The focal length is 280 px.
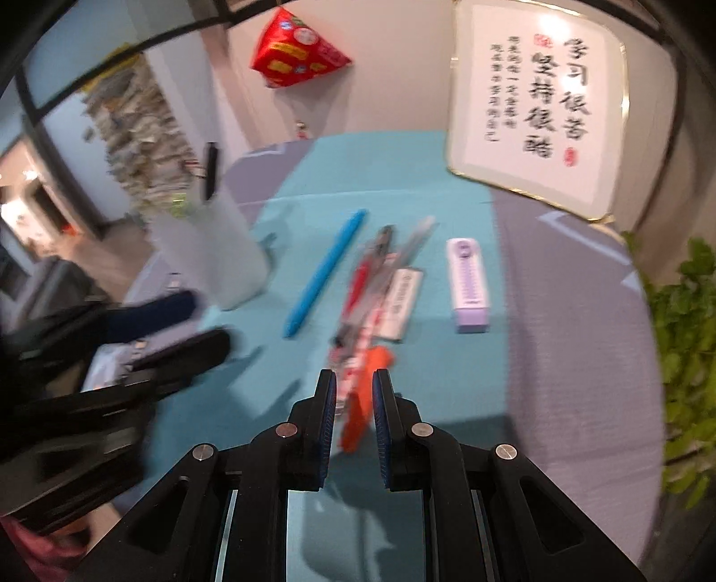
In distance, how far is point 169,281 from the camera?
27.2cm

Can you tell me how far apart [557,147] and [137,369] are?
0.350m

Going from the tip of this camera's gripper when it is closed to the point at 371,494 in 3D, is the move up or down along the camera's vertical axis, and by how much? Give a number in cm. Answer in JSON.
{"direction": "down", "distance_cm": 6.8}

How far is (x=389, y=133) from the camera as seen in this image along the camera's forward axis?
0.367 m

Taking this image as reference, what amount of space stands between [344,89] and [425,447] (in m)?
0.667

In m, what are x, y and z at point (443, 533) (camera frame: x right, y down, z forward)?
(0.018, 0.046, 0.040)

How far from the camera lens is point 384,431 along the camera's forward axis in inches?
3.10

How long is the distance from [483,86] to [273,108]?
570 mm

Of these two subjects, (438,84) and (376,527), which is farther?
(438,84)

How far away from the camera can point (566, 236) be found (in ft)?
0.640

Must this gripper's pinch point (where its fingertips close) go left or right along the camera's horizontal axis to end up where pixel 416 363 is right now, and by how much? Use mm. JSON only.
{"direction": "right", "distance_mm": 37}

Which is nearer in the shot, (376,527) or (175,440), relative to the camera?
(376,527)

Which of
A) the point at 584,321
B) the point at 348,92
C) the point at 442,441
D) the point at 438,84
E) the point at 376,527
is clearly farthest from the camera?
the point at 348,92

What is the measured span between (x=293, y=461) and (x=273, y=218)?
272mm

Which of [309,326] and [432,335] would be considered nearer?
[432,335]

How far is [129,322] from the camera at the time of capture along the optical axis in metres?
0.103

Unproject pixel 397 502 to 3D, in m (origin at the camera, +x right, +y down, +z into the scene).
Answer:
(0.023, 0.107, 0.122)

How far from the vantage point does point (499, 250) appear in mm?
202

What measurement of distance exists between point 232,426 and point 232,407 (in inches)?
0.58

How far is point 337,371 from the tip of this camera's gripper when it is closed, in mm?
45

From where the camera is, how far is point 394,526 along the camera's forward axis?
0.373 feet

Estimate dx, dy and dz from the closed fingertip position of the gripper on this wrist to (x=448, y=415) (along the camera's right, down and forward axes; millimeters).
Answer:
(52, 27, 16)

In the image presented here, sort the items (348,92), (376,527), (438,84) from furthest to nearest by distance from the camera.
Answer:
(348,92) > (438,84) > (376,527)

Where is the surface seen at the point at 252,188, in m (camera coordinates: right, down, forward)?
(-0.147, -0.166, 0.346)

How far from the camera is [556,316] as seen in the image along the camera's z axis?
16.0 cm

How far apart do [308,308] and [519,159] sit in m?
0.252

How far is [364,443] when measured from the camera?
0.477 ft
